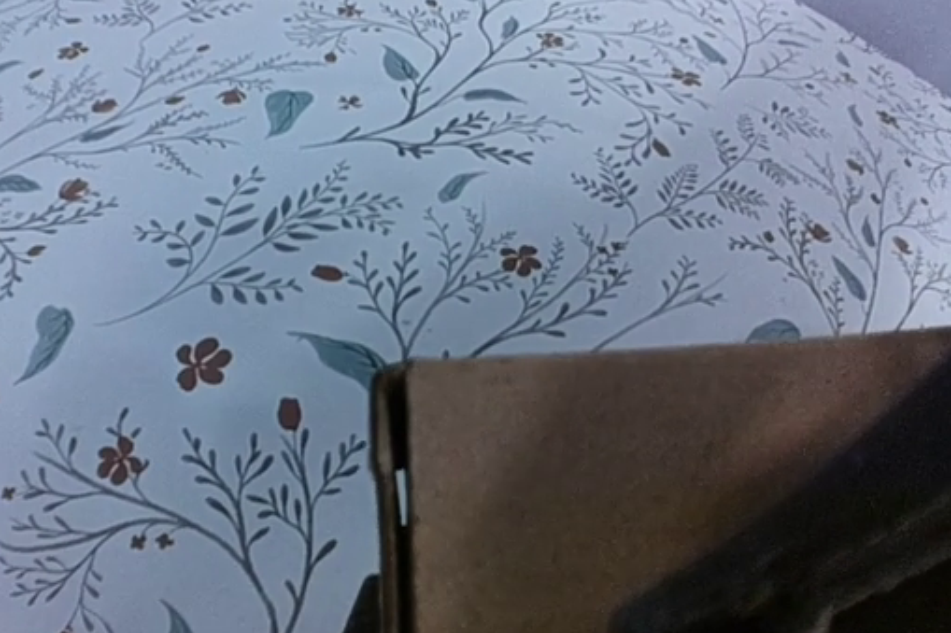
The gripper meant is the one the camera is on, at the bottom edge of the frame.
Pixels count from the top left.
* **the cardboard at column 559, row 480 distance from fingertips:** 4.9 centimeters
